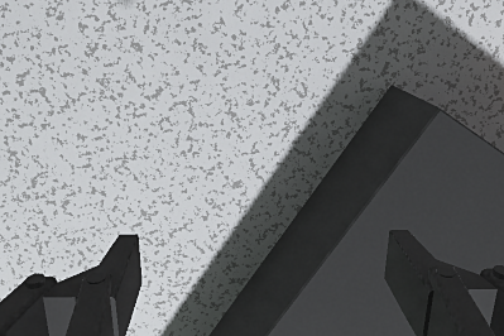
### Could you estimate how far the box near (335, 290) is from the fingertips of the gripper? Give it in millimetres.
74 millimetres

